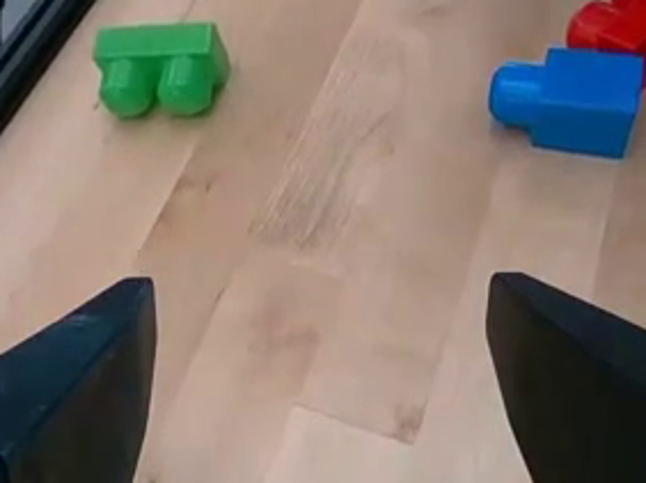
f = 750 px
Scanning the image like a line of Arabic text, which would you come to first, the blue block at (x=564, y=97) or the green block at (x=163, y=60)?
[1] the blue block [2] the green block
[1]
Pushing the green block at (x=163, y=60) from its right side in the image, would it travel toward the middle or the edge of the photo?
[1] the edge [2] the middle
[1]
